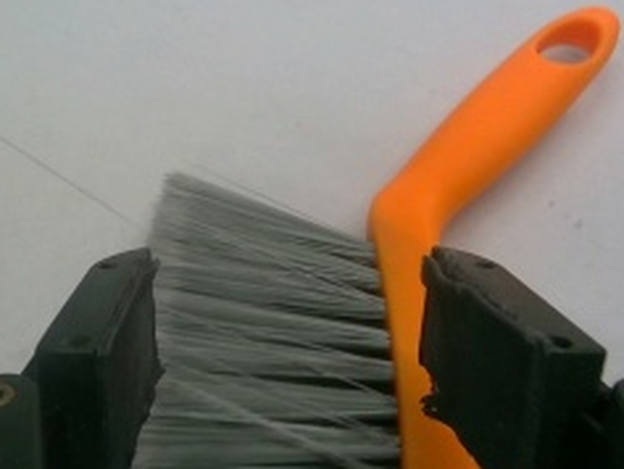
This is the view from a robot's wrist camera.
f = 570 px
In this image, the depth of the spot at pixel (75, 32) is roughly 22.4 cm.
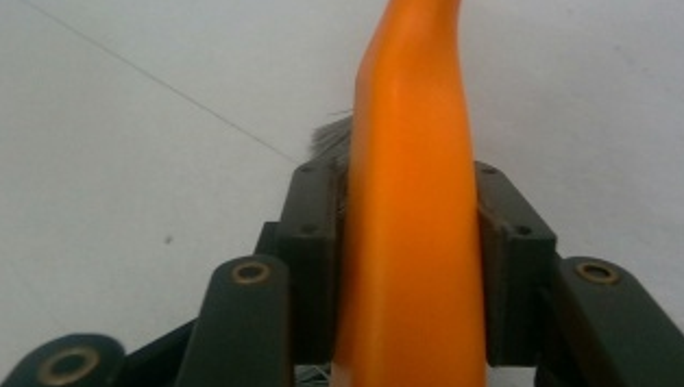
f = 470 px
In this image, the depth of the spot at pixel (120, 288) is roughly 16.4 cm.
